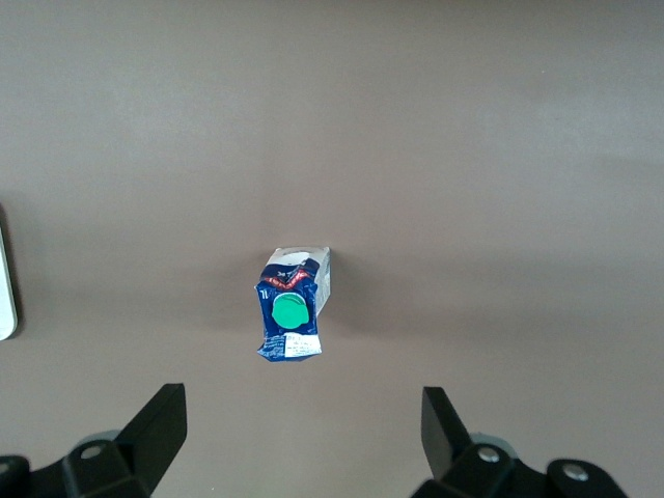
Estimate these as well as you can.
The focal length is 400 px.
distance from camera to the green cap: 14.7 inches.
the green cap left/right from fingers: Left 1.2 inches.
